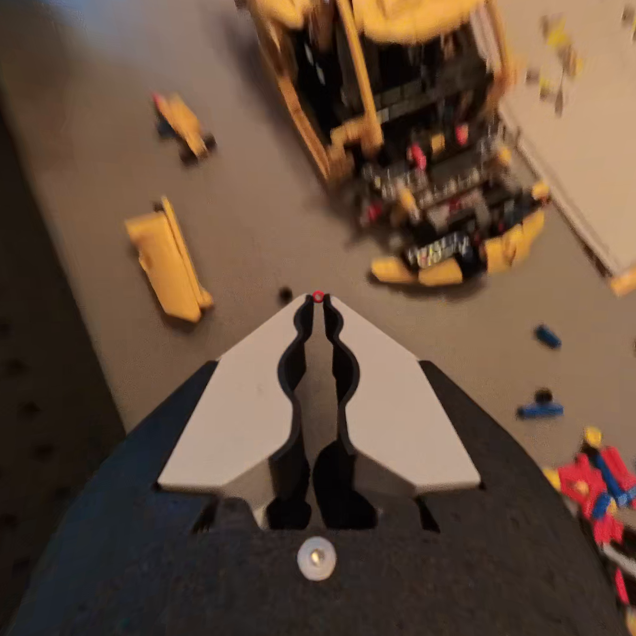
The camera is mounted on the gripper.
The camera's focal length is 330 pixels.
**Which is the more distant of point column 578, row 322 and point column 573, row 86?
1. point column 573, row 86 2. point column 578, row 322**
1

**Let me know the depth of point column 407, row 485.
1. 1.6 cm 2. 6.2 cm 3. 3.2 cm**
2

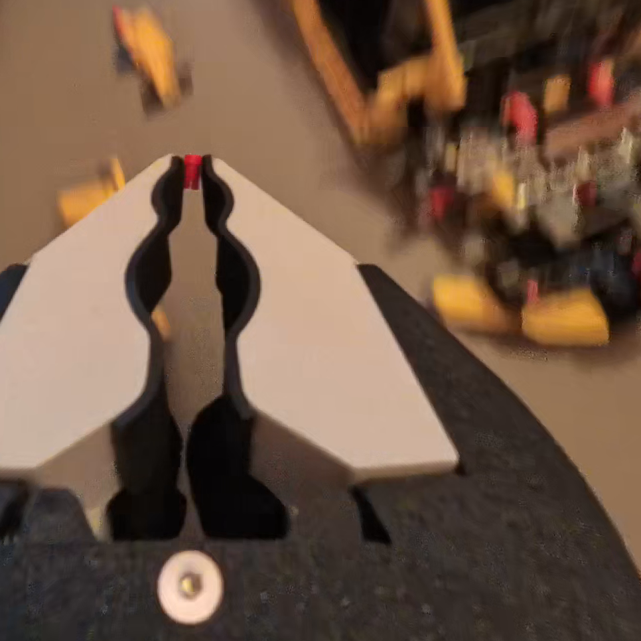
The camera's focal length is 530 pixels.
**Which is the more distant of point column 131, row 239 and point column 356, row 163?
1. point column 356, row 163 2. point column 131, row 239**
1

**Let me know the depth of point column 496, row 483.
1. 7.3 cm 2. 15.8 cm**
1

